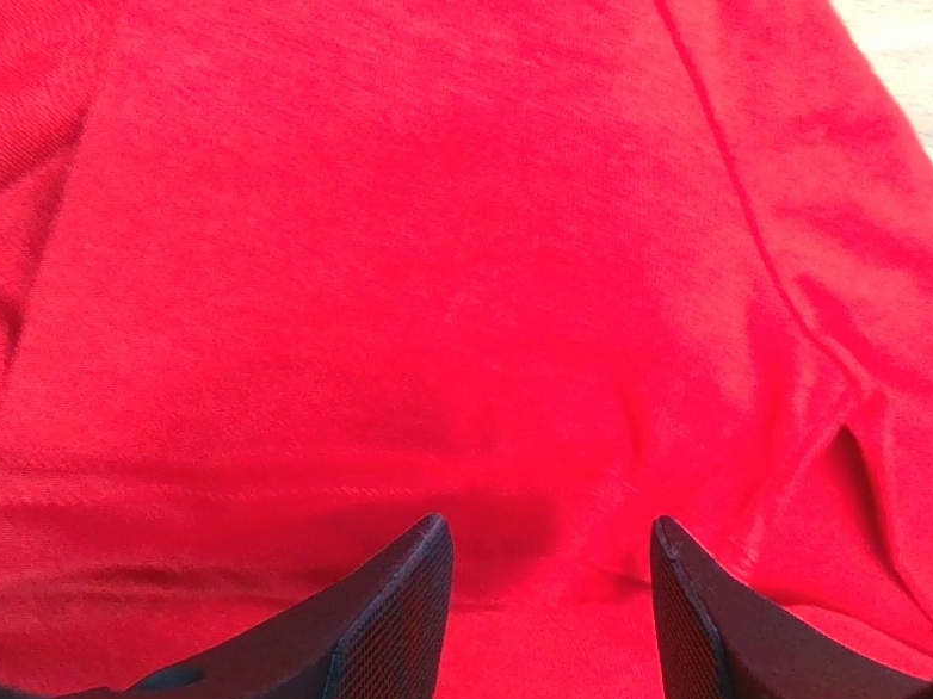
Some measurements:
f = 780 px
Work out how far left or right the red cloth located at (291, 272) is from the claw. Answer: 5.3 centimetres to the left
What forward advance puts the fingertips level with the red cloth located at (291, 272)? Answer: 4.6 centimetres
